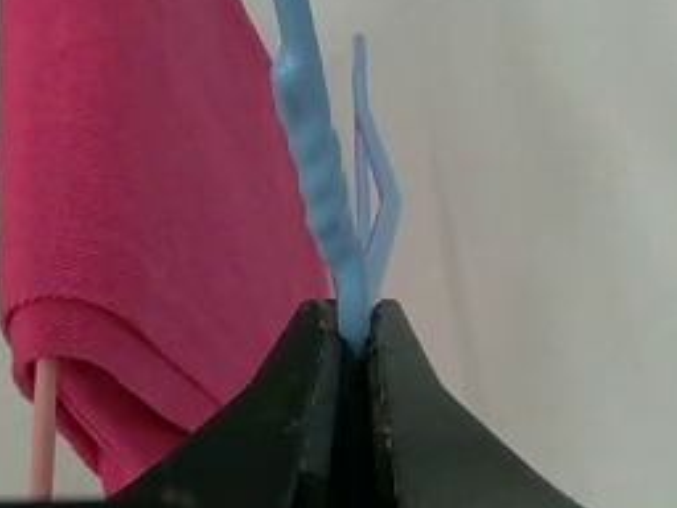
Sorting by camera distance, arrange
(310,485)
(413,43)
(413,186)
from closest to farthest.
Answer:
(310,485) → (413,186) → (413,43)

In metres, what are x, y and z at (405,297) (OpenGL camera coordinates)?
(0.032, -0.020, -0.495)

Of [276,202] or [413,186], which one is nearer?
[276,202]

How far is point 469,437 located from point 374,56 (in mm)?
477

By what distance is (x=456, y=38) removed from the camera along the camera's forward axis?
54.6 cm

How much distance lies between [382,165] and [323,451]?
43.5 centimetres

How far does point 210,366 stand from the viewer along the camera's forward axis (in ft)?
0.917

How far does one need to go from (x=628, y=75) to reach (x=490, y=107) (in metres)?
0.070

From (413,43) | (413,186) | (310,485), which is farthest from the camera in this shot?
(413,43)

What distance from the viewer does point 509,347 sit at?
1.549ft

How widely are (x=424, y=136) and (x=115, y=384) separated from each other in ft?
1.010

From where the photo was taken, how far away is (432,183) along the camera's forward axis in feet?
1.691

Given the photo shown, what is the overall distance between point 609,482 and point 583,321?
7.2 cm

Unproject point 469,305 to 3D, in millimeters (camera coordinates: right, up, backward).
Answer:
(61, -24, -485)

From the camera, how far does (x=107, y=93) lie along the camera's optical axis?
0.871 ft

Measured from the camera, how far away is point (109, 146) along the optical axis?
257 millimetres

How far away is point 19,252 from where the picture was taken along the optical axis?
235 millimetres

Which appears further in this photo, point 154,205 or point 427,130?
point 427,130

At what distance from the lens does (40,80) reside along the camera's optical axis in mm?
261

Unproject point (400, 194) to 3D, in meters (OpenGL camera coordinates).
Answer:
(0.031, 0.030, -0.518)

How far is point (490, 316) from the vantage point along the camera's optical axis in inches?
18.91

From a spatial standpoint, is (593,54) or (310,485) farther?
(593,54)

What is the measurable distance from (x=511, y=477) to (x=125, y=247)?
17.4 centimetres
